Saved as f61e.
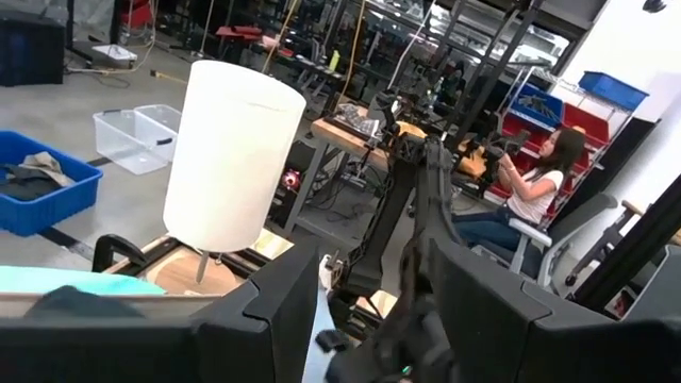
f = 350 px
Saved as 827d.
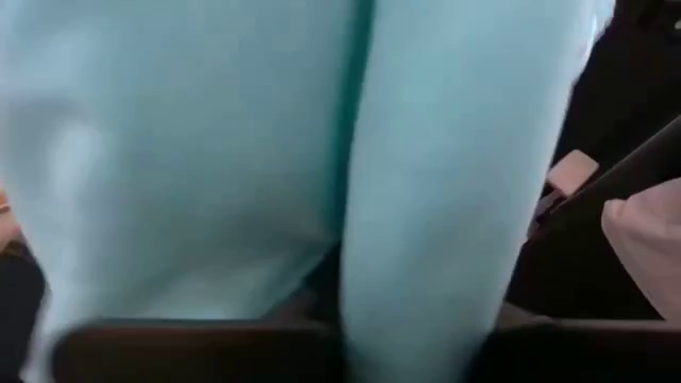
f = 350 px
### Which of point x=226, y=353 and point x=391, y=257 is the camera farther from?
point x=391, y=257

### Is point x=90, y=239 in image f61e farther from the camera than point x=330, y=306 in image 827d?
yes

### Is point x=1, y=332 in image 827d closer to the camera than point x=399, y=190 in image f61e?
yes

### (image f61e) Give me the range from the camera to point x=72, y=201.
about 1.67 m

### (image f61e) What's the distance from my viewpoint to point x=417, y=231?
about 0.47 m

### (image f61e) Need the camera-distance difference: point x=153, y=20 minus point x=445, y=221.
about 3.79 m

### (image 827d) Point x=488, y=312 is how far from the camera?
about 0.06 m

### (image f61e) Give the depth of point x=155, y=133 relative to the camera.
about 2.35 m

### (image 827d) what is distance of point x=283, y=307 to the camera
about 0.06 m

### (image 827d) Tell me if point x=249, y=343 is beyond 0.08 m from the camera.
no

